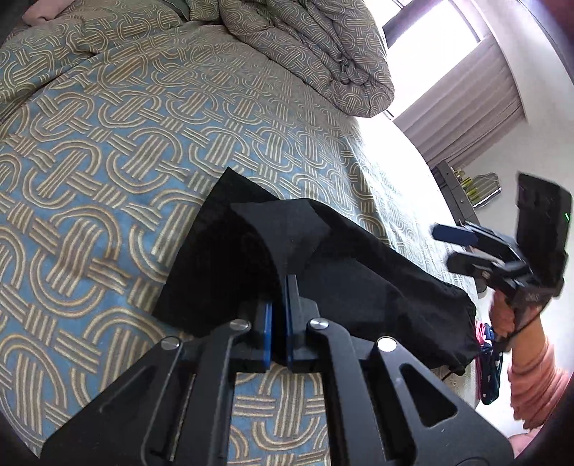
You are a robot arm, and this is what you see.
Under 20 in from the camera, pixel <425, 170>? no
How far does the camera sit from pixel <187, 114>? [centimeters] 23.0 cm
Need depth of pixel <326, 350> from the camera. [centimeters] 6.8 cm
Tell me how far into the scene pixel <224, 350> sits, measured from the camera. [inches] 2.5 in
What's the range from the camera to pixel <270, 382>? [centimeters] 13.6 cm
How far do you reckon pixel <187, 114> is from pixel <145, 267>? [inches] 7.6 in
